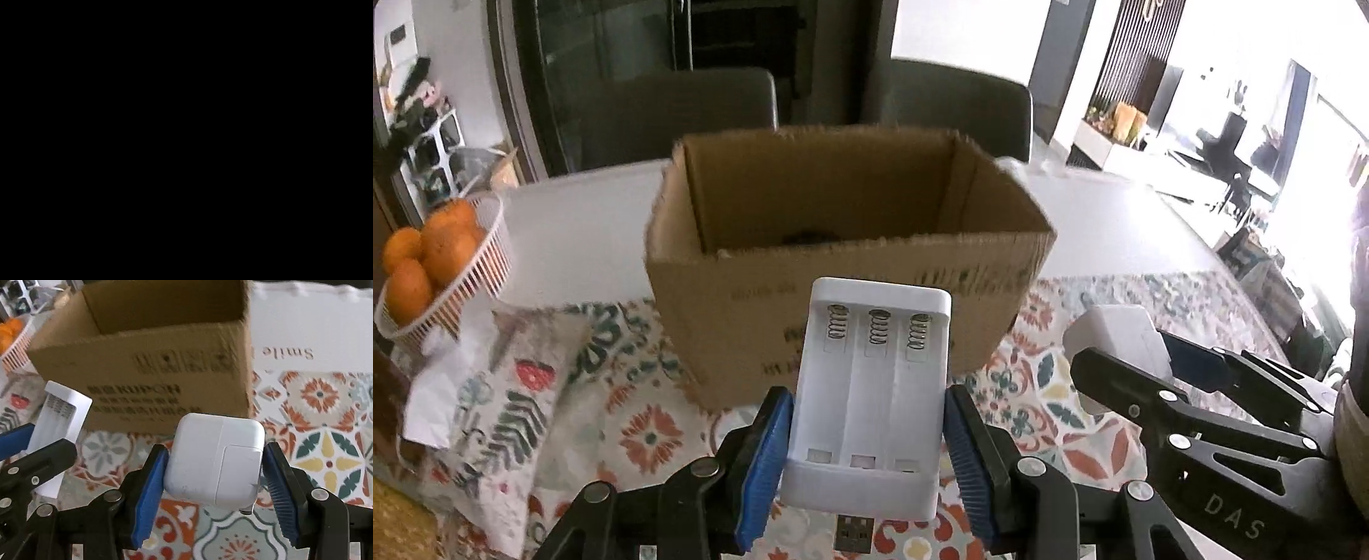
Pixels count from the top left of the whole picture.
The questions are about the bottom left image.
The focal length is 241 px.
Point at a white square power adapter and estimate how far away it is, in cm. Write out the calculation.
Pixel: (217, 462)
Edge pixels: (170, 450), (260, 469)
Size in pixels = sqrt((260 - 170)**2 + (469 - 450)**2) = 92 px
True size ~ 4.3 cm
Distance = focal length * true size / size in pixels = 241 * 4.3 / 92 = 11.3 cm
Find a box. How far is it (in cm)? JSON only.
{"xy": [153, 368], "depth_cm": 19.5}
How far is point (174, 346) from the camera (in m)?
0.175
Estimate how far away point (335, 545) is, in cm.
5.2
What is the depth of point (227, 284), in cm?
27.6
